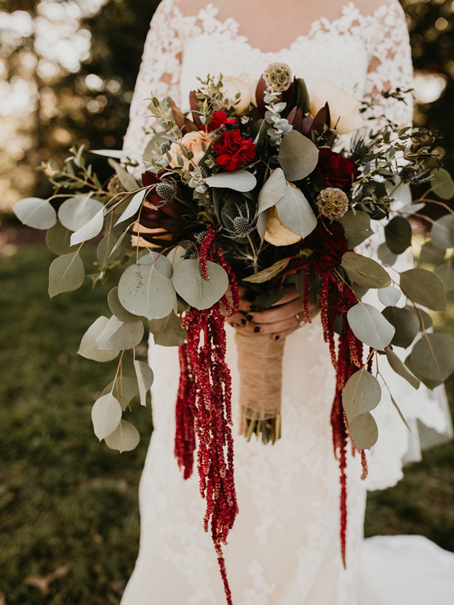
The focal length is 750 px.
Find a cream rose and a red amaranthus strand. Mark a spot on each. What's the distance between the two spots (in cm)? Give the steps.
Cream rose: pixel (336, 106), depth ≈ 94.0 cm
Red amaranthus strand: pixel (344, 370), depth ≈ 96.8 cm
Gap across the image ≈ 33.3 cm
Depth gap = 96.8 − 94.0 = 2.8 cm
Distance = √(gap across the image² + depth gap²) = √(33.3² + 2.8²) = 33.4 cm
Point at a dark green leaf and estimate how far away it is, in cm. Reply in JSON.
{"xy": [365, 271], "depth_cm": 87.9}
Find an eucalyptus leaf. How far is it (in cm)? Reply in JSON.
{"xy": [146, 292], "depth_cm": 82.6}
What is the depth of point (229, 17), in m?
1.20
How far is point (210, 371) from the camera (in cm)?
91.2
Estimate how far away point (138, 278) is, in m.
0.83
